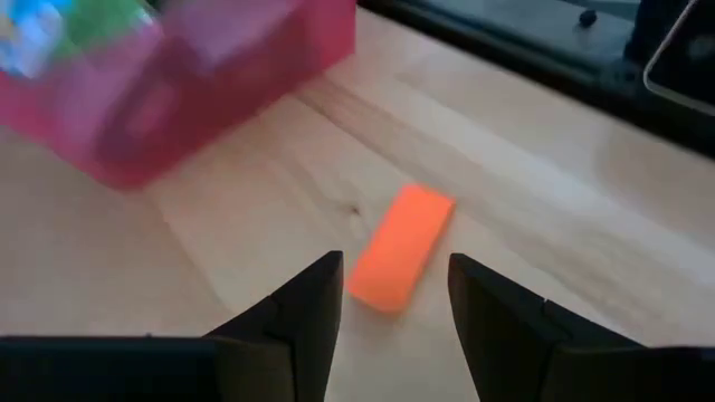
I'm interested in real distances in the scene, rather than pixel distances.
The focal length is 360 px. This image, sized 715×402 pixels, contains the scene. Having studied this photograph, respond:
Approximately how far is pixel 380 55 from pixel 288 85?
0.209ft

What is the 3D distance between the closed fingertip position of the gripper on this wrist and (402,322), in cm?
3.1

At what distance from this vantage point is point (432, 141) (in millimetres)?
181

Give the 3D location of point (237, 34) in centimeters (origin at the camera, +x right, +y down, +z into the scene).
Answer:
(-5.8, -8.0, 16.9)

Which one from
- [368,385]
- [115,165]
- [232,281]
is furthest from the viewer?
[115,165]

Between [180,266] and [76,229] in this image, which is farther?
[76,229]

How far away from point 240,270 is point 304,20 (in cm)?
13.2

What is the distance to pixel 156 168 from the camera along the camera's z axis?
0.18 meters

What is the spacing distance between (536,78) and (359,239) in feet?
0.46

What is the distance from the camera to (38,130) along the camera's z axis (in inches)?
6.07

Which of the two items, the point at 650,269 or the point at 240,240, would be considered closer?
the point at 650,269

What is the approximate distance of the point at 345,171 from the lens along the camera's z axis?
0.18 metres

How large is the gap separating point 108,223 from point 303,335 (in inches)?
6.37

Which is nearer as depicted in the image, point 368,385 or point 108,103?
point 368,385

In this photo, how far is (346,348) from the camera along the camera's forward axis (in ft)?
0.42

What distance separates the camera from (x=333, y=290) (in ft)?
0.29

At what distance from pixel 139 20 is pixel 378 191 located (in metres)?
0.13

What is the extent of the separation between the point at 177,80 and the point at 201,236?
7.1 centimetres

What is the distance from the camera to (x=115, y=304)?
0.15m

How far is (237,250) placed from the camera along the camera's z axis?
0.16 metres

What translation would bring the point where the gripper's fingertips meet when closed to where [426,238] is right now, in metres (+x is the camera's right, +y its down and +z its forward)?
(0.015, -0.006, 0.027)

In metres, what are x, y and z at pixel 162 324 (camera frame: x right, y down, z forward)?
(-0.078, 0.047, 0.141)

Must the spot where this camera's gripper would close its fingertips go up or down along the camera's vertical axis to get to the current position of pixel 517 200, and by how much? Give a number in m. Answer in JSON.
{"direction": "up", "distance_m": 0.021}

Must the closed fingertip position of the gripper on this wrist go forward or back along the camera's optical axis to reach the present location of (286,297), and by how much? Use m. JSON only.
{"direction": "back", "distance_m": 0.036}

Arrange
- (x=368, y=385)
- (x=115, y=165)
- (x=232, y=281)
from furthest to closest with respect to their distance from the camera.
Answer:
(x=115, y=165) > (x=232, y=281) > (x=368, y=385)

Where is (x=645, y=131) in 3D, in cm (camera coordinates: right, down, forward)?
(13.3, -3.5, 16.8)

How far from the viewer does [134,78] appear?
0.494 feet
